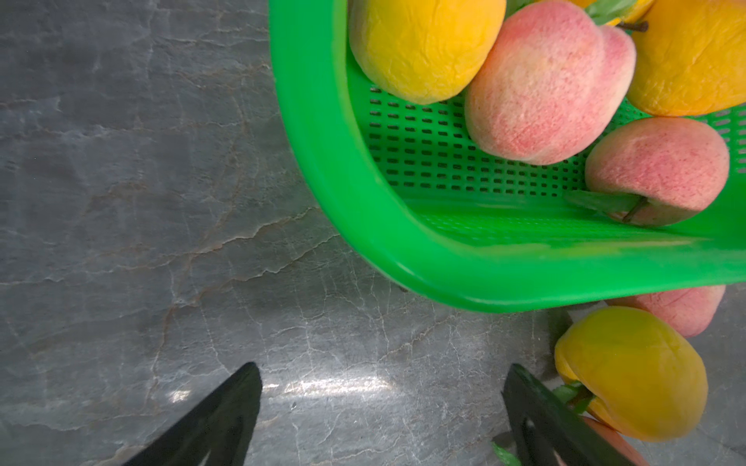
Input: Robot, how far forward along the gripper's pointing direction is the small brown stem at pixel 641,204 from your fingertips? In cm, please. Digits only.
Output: 10.8
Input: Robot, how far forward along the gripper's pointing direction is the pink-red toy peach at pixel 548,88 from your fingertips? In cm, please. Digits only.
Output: 7.2
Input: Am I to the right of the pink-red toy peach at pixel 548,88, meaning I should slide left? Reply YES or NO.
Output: NO
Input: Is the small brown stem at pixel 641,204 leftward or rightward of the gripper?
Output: right
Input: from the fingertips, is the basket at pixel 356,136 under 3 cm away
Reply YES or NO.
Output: NO
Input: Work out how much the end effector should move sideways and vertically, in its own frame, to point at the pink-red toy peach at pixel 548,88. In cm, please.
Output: 7.8 to the right / 8.9 up
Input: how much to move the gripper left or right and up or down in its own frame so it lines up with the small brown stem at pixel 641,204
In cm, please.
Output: 18.4 to the right / 2.1 up
